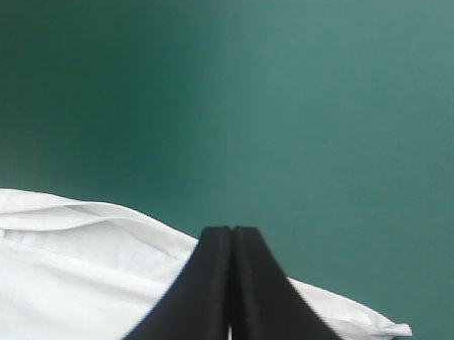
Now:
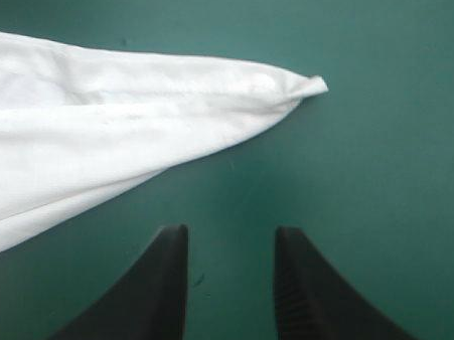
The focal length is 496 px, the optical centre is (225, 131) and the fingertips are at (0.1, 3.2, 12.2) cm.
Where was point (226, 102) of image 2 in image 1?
[333, 325]
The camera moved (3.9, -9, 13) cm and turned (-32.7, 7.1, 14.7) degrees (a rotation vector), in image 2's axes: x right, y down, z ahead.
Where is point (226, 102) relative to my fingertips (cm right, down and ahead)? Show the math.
Same point in image 1: (333, 325)
Lens distortion: small
Corrected for the turn = (333, 325) rotated by (32.7, -7.1, -14.7) degrees = (273, 9)
Parallax in y = 9 − 102 = -93 px
Pixels from centre = 9 − 131 = -122 px
Depth = (focal length × move down − pixels from centre × move ahead) ÷ parallax = (496 × (-9) − (-122) × 13) ÷ (-93) = (-4464 − (-1586)) ÷ (-93) = -2878 ÷ (-93) = 30.9 cm
Right of the camera = (x − centre x) × depth ÷ focal length = (226 − 225) × 30.9 ÷ 496 = 0.1 cm
Down from the camera = (y − centre y) × depth ÷ focal length = (102 − 131) × 30.9 ÷ 496 = -1.8 cm
From the fingertips = (right, down, depth) − fingertips = (0.1, -1.8, 30.9) − (0.1, 3.2, 12.2) = (0.0, -5.0, 18.7) cm
Between the fingers? no
